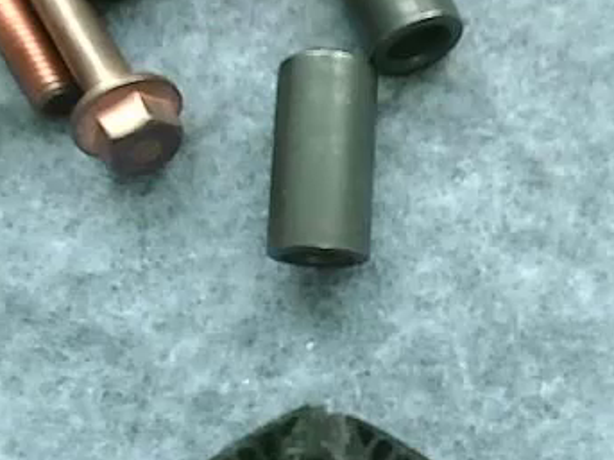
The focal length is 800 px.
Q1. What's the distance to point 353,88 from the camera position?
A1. Roughly 13.6 cm.

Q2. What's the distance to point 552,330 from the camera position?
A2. Roughly 13.3 cm.

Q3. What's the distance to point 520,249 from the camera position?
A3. Roughly 13.7 cm.

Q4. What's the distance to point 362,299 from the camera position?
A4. Roughly 14.1 cm.

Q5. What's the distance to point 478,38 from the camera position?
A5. Roughly 14.7 cm.

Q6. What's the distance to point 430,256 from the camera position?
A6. Roughly 14.0 cm.

